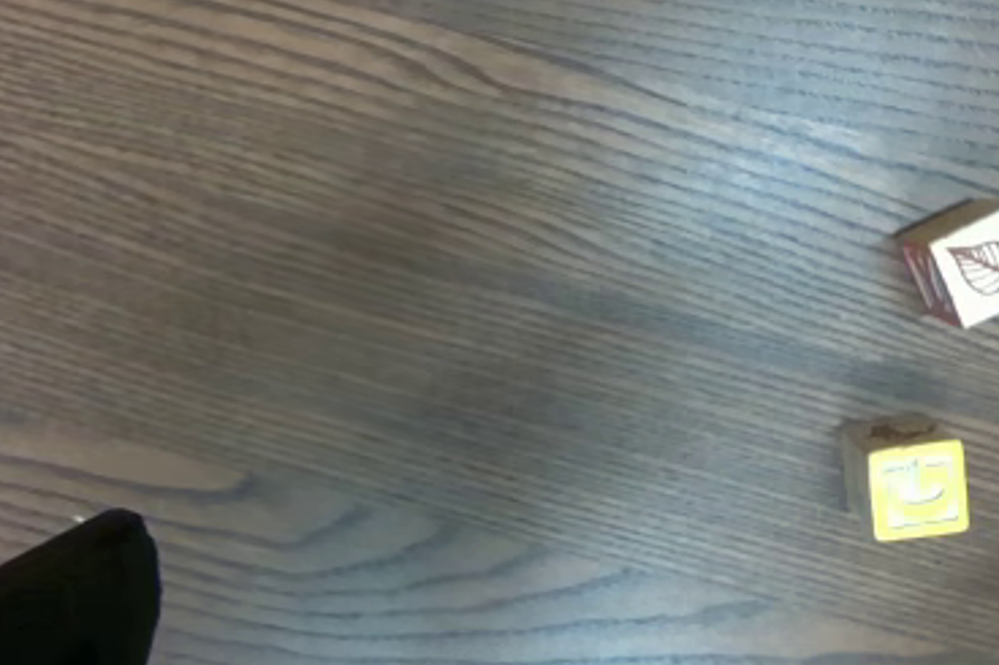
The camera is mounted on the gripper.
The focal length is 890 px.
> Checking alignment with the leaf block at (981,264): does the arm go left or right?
Should be right.
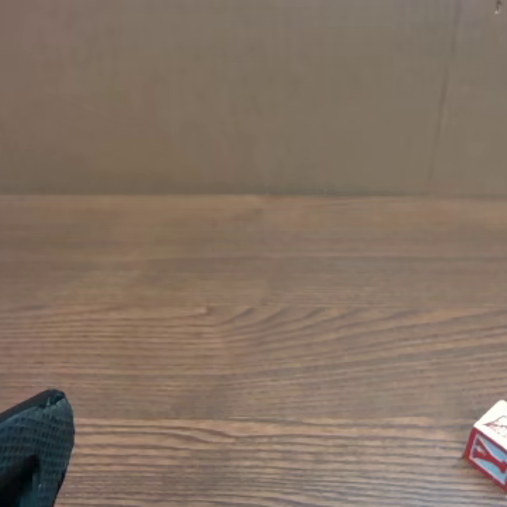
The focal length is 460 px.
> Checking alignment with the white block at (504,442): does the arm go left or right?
Should be right.
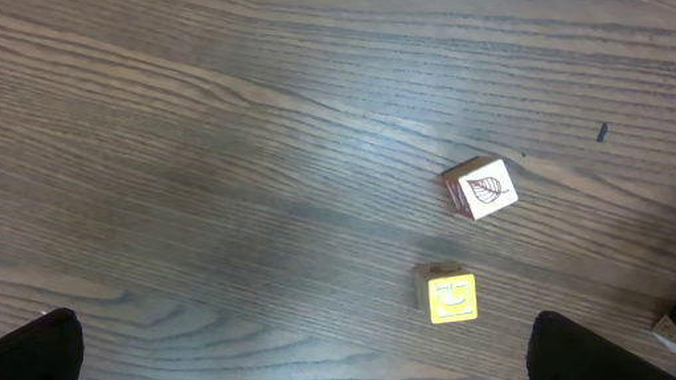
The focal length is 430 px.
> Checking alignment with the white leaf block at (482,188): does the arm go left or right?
Should be right.
